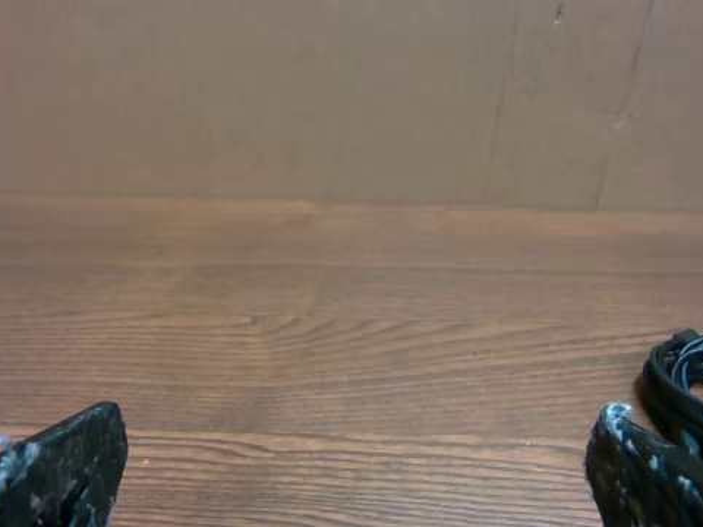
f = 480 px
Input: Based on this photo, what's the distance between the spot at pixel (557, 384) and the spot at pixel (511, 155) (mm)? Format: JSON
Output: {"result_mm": 343}
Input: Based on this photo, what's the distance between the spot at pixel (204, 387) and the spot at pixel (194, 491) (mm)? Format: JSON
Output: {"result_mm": 81}
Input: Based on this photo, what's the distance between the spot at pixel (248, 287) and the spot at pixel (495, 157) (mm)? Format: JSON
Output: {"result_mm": 353}
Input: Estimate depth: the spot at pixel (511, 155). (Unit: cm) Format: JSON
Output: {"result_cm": 59.4}
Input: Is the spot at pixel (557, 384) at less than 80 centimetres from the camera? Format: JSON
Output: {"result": true}
